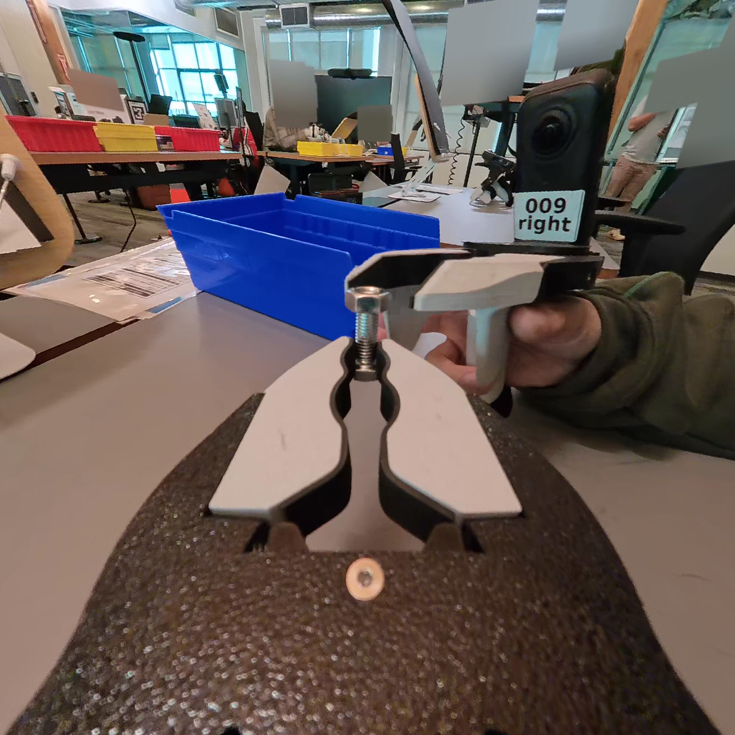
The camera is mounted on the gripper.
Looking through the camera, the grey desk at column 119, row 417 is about 23 cm away.
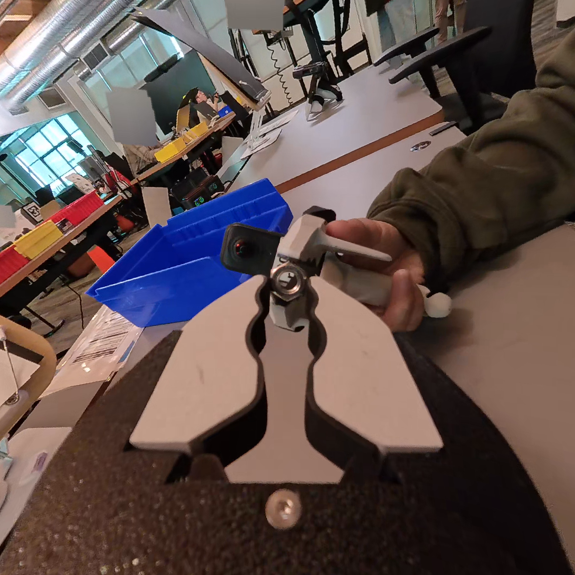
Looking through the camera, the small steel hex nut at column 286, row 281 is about 14 cm away.
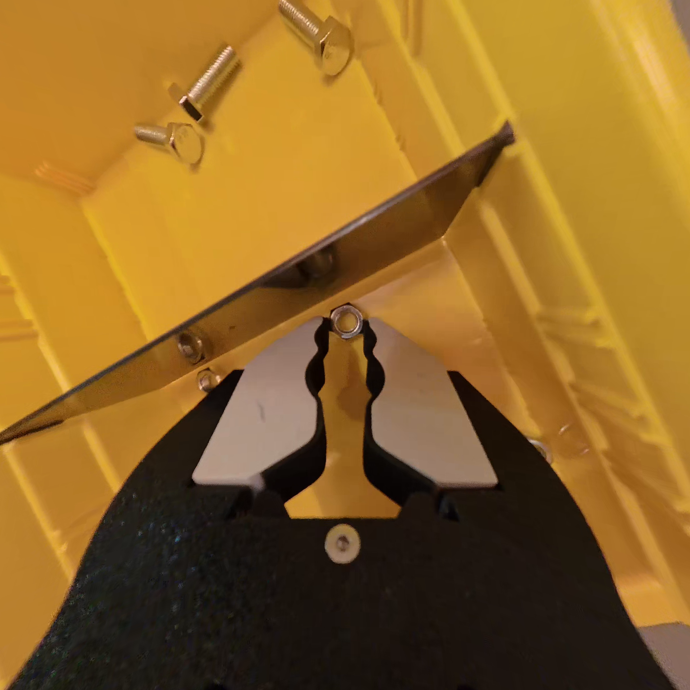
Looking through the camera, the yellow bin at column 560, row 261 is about 7 cm away.
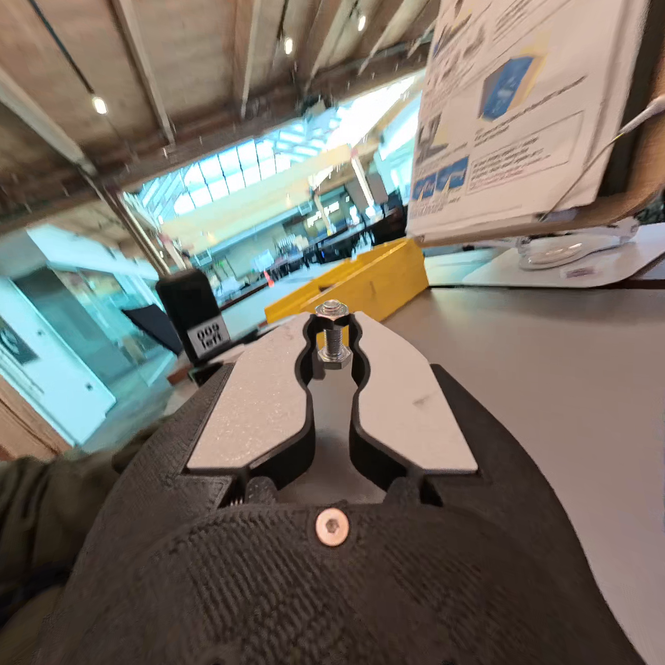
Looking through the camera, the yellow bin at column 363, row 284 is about 47 cm away.
